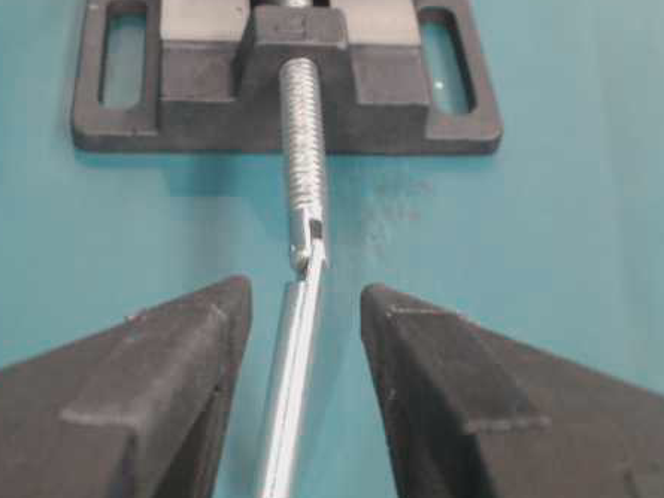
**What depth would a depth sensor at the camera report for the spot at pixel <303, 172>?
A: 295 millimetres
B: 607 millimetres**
A

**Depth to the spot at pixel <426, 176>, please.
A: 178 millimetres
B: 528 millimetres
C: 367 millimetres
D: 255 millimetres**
C

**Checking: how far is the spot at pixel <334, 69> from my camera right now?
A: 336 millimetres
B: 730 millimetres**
A

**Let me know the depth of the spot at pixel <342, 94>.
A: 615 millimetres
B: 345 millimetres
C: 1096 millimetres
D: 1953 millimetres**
B

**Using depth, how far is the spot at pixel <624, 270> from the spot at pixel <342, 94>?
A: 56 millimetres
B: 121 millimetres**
B

